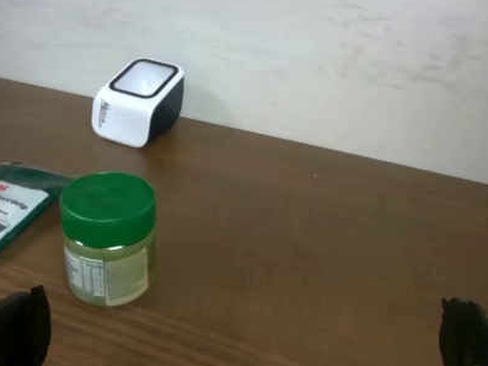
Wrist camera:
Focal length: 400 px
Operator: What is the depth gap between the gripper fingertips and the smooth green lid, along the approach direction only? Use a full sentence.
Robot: For the fingertips to be even with the smooth green lid, the arm must advance 171 millimetres.
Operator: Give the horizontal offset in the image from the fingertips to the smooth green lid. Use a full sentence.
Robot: Measured sideways from the fingers, the position of the smooth green lid is 91 millimetres left.
